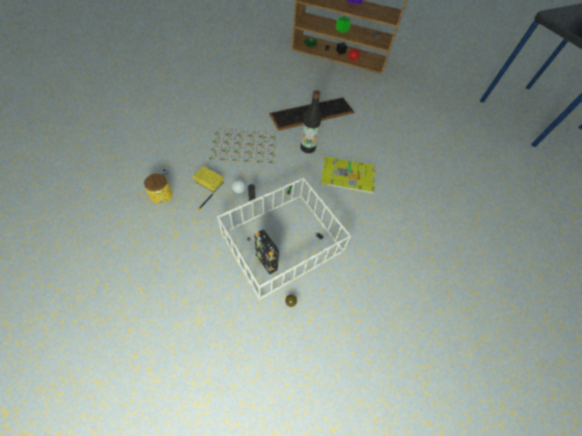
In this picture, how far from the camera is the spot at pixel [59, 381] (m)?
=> ~0.89 m
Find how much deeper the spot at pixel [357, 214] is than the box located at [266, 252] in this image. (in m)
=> ~0.29 m
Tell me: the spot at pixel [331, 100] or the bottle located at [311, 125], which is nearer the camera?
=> The bottle located at [311, 125]
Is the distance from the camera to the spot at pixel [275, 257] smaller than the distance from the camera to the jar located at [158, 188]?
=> Yes
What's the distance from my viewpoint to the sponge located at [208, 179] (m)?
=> ~1.27 m
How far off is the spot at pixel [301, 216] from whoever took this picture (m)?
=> ~1.25 m
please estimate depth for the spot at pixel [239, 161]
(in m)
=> ~1.39 m
